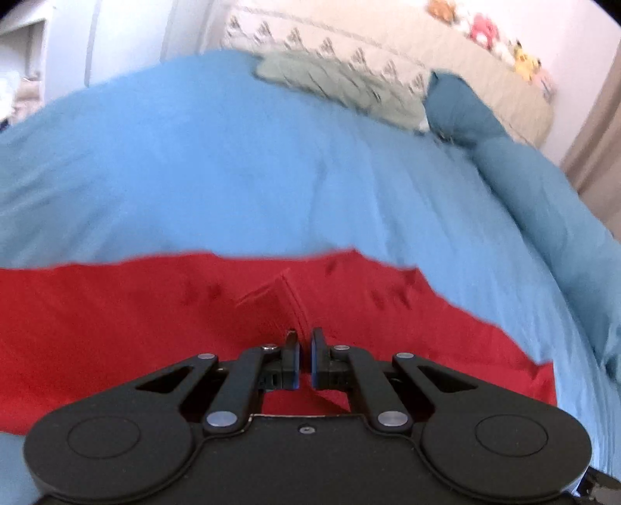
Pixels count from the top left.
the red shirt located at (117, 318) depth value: 16.7 centimetres
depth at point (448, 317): 28.9 centimetres
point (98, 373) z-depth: 13.6 centimetres
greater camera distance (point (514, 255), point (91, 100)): Point (514, 255)
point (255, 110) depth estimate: 53.9 centimetres
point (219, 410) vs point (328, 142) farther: Point (328, 142)
